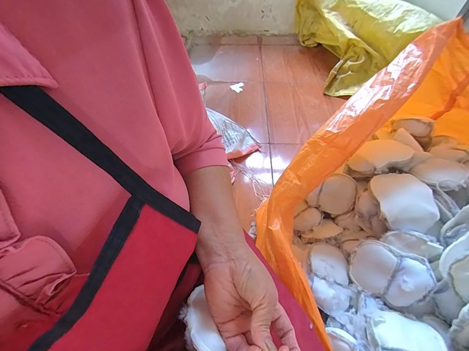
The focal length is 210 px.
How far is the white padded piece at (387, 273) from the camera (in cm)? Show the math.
Opposite edges: (350, 256), (433, 289)
Physical span ≈ 23.0 cm
Apparent span = √((433 − 350)² + (289 − 256)²) = 89 px
Distance = focal length × physical span ÷ apparent span = 210 × 23.0 ÷ 89 = 54.3 cm
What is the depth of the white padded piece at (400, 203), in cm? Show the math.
Opposite edges: (371, 193), (432, 193)
Physical span ≈ 17.2 cm
Apparent span = 432 − 371 = 61 px
Distance = focal length × physical span ÷ apparent span = 210 × 17.2 ÷ 61 = 59.2 cm
